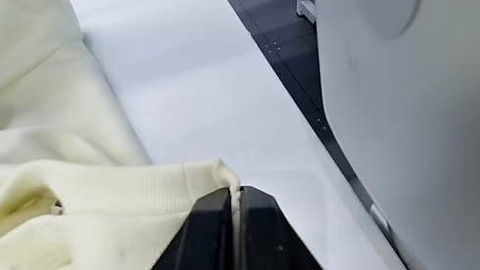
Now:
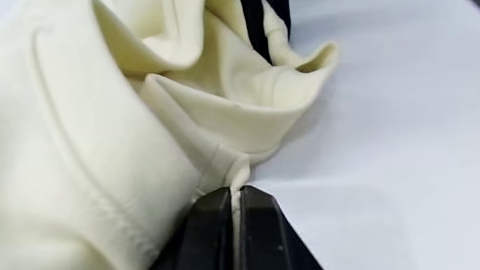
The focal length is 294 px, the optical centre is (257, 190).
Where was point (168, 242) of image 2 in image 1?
on the gripper
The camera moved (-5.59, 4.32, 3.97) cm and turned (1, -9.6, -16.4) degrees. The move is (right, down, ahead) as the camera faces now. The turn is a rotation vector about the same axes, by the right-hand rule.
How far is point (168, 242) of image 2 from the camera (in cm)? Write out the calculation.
Same point in image 1: it moves with the camera, so can't triangulate
Depth ≈ 6.5 cm
